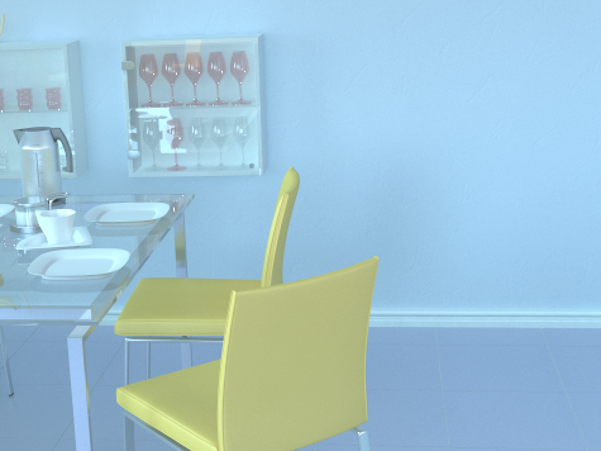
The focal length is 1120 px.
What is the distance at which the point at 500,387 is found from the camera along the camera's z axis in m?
3.39

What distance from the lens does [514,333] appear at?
3839 millimetres

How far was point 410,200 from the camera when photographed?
3.83 metres

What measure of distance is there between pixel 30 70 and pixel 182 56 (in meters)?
0.51

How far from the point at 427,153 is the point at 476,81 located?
285mm

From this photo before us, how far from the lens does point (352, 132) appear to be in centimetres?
379

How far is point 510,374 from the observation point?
3487 millimetres

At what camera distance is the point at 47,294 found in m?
2.40

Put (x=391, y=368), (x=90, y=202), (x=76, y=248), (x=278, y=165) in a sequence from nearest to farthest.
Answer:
(x=76, y=248) < (x=90, y=202) < (x=391, y=368) < (x=278, y=165)

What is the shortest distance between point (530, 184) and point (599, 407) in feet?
2.80

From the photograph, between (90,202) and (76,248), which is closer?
(76,248)

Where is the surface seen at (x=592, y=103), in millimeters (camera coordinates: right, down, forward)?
(940, -395, 3708)

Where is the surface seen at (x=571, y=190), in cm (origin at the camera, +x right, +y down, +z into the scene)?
(89, -12, 378)

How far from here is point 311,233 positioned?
3885 mm

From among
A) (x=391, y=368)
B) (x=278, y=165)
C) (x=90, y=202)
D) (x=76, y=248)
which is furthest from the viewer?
(x=278, y=165)

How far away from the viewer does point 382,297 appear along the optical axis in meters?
3.92

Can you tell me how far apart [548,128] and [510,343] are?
0.71 meters

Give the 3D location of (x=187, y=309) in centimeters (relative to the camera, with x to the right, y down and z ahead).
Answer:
(-30, 22, 296)

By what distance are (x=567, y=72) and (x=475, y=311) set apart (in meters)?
0.85

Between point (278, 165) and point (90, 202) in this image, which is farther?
point (278, 165)

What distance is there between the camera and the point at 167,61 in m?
3.61

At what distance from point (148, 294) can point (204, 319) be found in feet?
0.91

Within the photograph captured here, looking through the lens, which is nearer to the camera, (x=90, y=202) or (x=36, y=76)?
(x=90, y=202)
